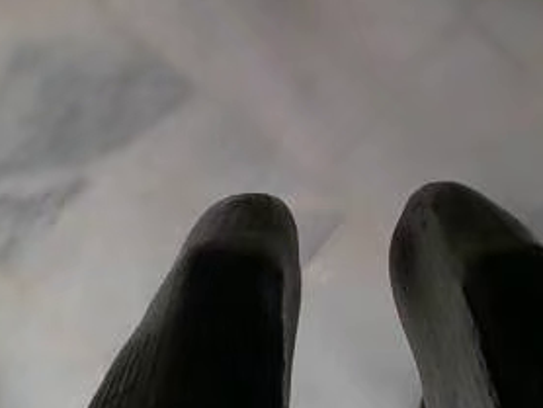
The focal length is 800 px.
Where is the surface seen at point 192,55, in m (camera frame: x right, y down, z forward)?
(-0.073, -0.139, 0.741)

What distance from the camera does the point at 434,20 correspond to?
2.316 ft

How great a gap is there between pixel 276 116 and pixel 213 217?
62.1 centimetres

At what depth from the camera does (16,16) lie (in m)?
0.794

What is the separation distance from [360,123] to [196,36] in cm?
18.1

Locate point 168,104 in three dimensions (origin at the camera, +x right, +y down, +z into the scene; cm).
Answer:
(-9.4, -9.2, 73.3)

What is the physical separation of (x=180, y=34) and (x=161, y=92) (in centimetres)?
6.1

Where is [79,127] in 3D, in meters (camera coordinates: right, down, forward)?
(-0.180, -0.072, 0.751)

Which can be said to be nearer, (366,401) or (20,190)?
(366,401)

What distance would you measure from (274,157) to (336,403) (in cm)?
21.3

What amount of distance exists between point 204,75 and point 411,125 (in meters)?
0.195

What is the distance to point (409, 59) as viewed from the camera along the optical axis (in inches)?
27.49

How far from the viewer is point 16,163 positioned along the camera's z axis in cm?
76.0

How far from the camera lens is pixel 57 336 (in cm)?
72.3

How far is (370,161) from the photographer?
683 millimetres

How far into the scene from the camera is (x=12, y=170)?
76.0 centimetres

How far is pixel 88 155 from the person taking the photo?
2.436ft

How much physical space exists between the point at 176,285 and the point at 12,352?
0.705 meters

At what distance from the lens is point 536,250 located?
76 mm
